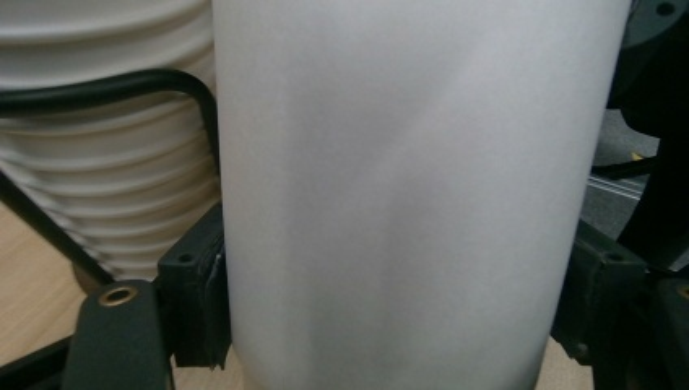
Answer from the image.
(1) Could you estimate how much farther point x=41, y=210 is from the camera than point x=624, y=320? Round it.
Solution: Point x=41, y=210 sits 2 in further back.
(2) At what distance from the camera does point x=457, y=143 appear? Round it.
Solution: Looks like 2 in.
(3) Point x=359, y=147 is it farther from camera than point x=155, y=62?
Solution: No
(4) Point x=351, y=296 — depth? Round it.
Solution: The depth is 2 in.
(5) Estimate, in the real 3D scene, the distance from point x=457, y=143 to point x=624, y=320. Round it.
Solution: They're about 2 in apart.
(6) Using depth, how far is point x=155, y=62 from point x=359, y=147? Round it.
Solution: Approximately 3 in.
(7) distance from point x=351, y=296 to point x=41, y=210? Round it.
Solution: approx 5 in
